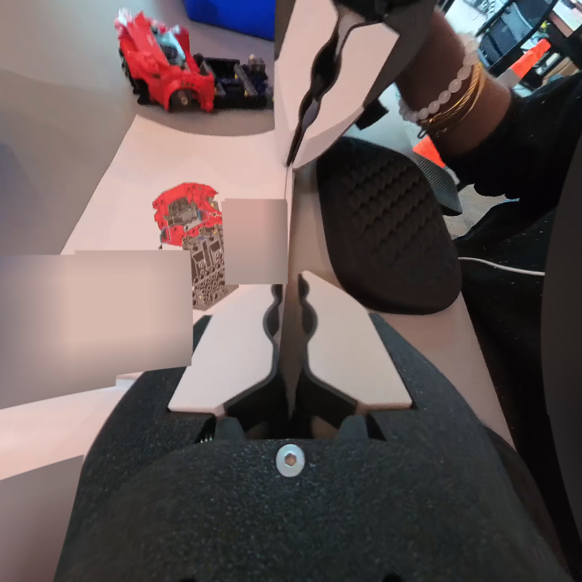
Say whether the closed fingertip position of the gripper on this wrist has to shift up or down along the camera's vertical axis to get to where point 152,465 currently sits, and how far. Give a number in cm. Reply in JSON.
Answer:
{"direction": "down", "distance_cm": 4.7}

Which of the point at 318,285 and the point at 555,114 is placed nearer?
the point at 318,285

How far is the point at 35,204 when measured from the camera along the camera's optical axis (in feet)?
0.459

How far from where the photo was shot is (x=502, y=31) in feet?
5.865

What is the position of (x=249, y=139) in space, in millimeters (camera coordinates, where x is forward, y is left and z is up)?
(220, 37, 137)

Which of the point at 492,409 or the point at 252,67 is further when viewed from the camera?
the point at 252,67

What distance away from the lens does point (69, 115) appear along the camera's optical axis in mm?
169

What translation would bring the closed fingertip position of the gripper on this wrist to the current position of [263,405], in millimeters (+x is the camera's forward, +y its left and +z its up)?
(-72, 8, -42)

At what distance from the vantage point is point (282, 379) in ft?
0.479

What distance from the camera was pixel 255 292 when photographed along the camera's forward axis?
0.356ft

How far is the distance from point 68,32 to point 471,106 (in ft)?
1.209

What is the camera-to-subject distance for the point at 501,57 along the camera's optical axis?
176.4 centimetres

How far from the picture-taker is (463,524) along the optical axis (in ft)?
0.135

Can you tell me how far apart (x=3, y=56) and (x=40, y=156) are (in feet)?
0.306

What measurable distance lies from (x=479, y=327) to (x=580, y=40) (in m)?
0.833

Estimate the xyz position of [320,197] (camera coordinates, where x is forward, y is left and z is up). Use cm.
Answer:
(21.8, -2.7, 8.3)

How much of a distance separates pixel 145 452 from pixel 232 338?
38mm

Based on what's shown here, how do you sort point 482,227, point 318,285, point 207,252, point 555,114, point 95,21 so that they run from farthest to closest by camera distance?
point 482,227 > point 555,114 > point 95,21 > point 207,252 > point 318,285

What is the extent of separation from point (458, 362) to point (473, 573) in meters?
0.195

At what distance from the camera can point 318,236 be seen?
20.3 centimetres

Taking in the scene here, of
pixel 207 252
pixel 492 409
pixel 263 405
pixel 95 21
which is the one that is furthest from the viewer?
pixel 95 21

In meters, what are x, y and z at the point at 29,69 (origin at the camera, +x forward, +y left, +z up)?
(0.173, 0.185, 0.157)

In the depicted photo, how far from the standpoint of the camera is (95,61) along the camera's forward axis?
19.6cm

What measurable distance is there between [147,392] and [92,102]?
0.228 meters

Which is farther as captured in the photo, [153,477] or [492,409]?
[492,409]

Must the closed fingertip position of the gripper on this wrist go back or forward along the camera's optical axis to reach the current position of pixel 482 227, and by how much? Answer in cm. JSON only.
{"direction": "forward", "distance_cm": 23.5}

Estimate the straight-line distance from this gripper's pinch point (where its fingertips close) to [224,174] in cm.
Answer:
11.1
